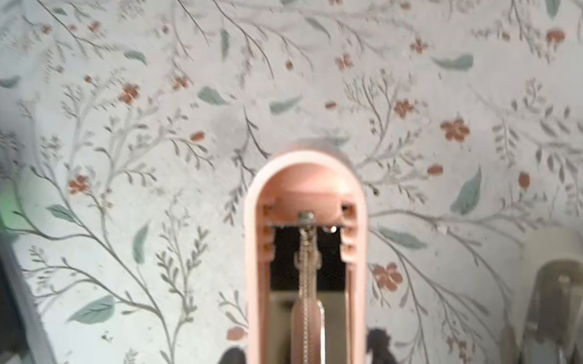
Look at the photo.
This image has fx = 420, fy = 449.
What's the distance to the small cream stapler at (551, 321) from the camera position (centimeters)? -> 17.7
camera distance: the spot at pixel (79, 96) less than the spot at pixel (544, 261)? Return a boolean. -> false
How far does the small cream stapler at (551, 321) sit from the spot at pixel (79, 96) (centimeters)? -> 36.4
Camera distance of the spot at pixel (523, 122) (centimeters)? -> 24.7
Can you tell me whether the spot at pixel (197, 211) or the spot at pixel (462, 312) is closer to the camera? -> spot at pixel (462, 312)
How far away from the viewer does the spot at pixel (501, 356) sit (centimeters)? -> 20.9
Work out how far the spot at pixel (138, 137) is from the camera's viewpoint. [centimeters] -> 32.6
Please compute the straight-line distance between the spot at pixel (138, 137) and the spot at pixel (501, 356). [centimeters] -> 27.3
